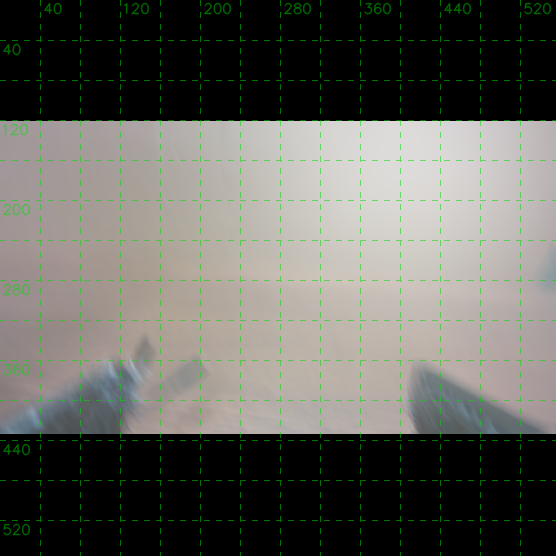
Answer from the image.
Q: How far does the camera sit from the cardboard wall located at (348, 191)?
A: 562 mm
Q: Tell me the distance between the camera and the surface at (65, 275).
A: 568 mm
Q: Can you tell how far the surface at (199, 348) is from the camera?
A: 384 mm
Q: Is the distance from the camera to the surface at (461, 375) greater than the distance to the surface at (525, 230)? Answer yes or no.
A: no
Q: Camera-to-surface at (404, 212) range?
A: 565 mm
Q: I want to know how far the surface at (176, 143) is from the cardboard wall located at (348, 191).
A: 358 mm
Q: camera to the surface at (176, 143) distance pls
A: 563 mm
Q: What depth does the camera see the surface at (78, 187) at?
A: 622 mm
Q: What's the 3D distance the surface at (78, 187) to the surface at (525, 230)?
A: 941 mm
